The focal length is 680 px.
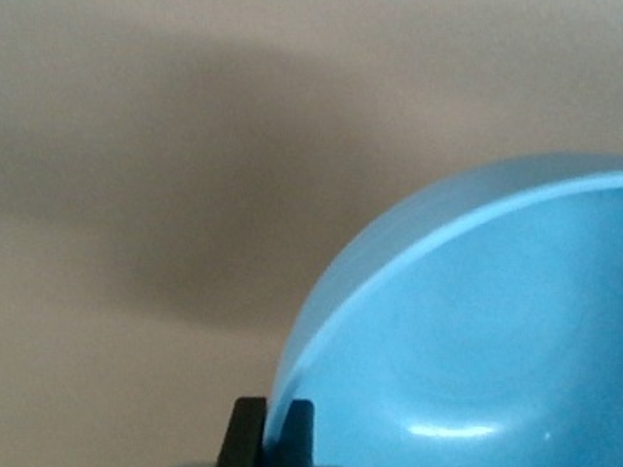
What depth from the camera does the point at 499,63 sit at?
28.4 cm

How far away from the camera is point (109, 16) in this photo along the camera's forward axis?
0.885ft

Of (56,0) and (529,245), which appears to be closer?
(529,245)

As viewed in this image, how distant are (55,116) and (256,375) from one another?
15.8cm

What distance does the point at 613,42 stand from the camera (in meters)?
0.28

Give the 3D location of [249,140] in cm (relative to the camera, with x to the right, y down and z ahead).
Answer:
(-2.7, -4.1, 29.4)

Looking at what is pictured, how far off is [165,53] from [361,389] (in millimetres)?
164

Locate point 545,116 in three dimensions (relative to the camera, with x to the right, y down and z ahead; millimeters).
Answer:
(103, -52, 295)

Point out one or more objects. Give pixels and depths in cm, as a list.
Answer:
- blue bowl [590,373]: 18.9 cm

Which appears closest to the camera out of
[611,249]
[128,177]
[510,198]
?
[510,198]

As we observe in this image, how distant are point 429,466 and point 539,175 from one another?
102mm

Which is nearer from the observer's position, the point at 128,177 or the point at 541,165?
the point at 541,165

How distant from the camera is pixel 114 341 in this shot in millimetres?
336

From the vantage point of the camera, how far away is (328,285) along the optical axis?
0.14m

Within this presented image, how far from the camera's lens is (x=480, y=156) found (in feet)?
0.99

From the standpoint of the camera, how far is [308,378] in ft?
0.58

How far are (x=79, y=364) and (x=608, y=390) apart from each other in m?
0.25

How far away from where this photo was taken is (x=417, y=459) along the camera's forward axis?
19.3 cm
